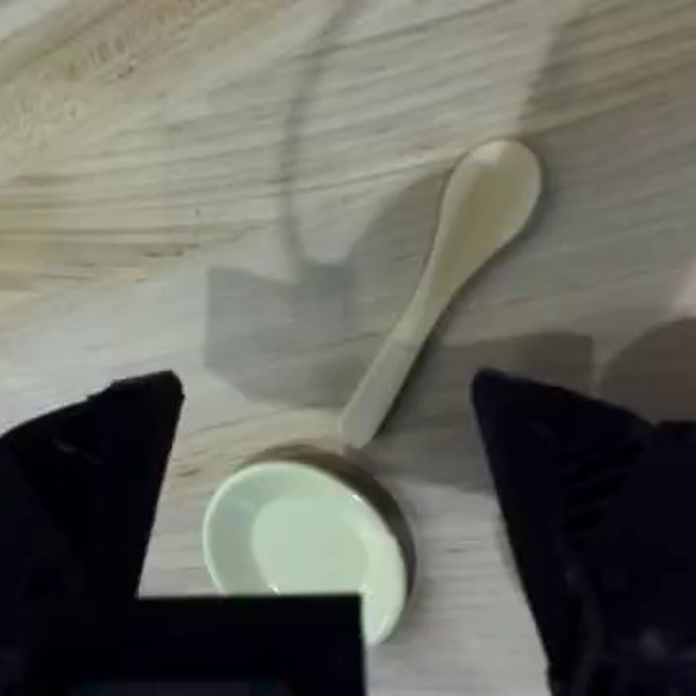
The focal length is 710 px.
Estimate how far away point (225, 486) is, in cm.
25.7
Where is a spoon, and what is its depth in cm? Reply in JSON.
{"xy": [493, 190], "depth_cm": 20.5}
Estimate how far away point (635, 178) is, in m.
0.192
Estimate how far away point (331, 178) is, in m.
0.223
